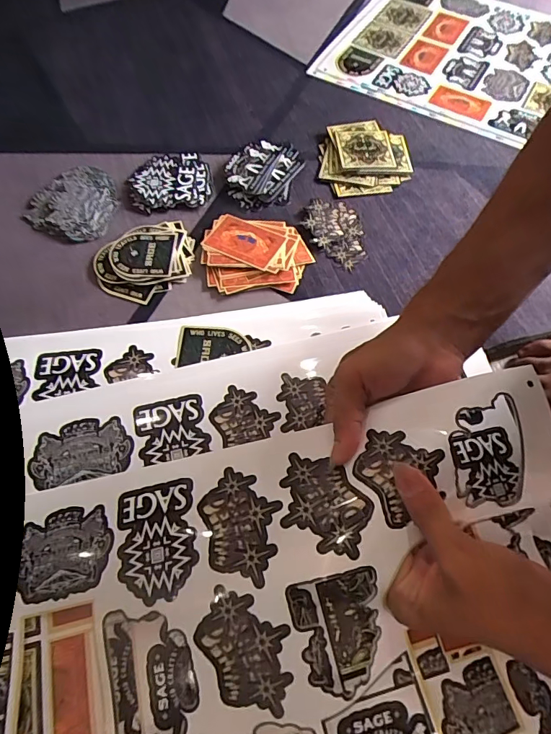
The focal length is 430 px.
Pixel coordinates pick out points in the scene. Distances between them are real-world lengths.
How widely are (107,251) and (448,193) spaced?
1.295 feet

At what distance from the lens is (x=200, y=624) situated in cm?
26.8

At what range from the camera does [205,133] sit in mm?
551

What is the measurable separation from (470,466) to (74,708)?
0.330 metres

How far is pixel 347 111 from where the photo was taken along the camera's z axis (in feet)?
1.887

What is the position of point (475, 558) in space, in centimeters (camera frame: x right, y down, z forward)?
(11.1, 10.6, 24.0)

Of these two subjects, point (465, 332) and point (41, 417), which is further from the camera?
point (41, 417)

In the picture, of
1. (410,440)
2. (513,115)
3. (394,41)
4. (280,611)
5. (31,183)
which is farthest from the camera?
(394,41)

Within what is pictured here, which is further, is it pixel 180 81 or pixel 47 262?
pixel 180 81

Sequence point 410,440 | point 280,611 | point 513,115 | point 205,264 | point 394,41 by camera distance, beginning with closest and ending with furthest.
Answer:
point 280,611 < point 410,440 < point 205,264 < point 513,115 < point 394,41

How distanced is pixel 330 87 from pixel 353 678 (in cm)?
68.1

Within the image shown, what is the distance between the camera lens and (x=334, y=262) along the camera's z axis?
0.470 m

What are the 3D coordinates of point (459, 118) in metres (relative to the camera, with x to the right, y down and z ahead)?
(0.242, -0.326, 0.570)

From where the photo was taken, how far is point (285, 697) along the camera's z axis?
0.259m

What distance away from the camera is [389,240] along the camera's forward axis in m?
0.484

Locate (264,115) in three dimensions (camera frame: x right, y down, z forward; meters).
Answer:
(-0.015, -0.330, 0.568)

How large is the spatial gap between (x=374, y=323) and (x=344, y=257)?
0.332 feet

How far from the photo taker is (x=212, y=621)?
0.267 m

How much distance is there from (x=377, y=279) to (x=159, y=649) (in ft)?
1.249

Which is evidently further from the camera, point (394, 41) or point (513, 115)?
point (394, 41)

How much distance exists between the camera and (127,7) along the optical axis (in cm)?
65.8

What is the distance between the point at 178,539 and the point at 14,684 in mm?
141

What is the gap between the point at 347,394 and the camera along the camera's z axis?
0.292 m
